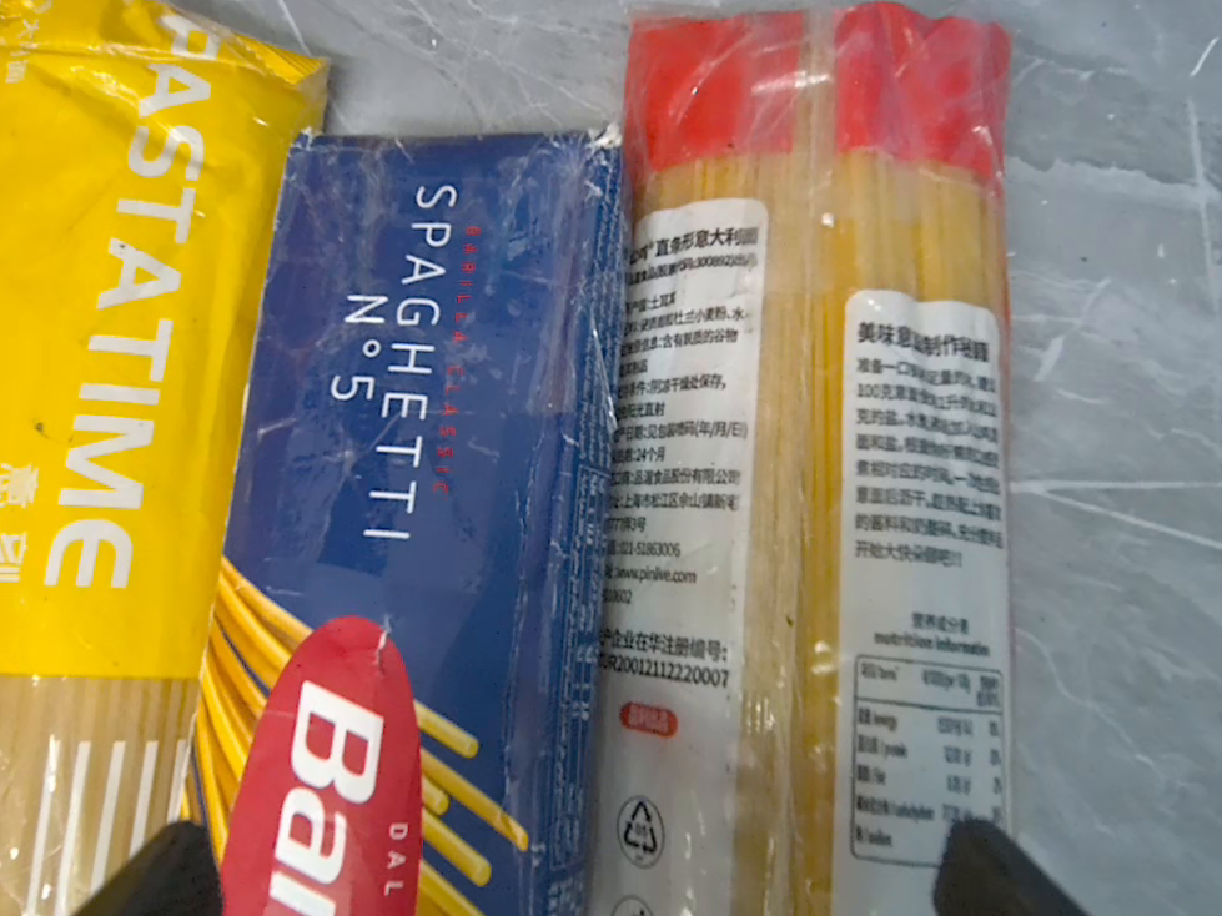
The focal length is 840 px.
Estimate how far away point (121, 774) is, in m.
0.157
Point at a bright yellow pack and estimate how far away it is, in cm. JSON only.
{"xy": [6, 728], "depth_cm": 15.8}
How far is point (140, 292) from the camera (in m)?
0.181
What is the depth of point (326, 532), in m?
0.152
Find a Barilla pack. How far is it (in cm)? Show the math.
Position in the image: (406, 618)
Opposite edges: (212, 634), (596, 657)
Size in the image = √((596 - 212)² + (657 - 634)²) = 385 px
Actual size ≈ 6.9 cm
Depth = focal length × actual size / size in the image = 840 × 6.9 / 385 = 15.1 cm
